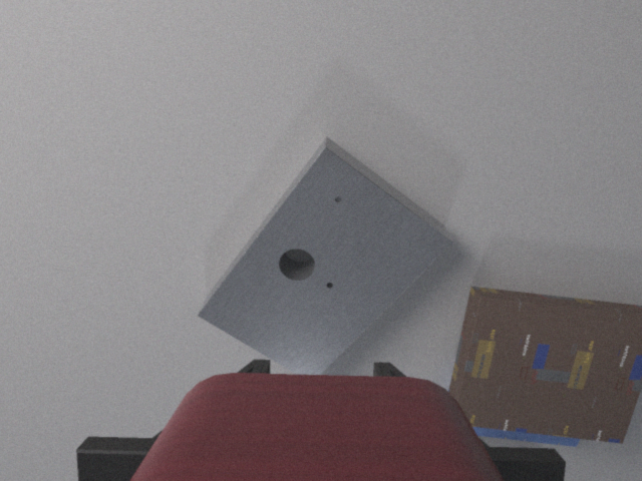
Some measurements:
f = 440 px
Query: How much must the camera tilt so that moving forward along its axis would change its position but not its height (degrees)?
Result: 64°
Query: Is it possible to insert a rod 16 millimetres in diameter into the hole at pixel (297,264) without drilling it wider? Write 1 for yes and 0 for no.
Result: 1
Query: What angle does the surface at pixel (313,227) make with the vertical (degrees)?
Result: 90°
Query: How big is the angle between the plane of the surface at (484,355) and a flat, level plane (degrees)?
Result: 11°
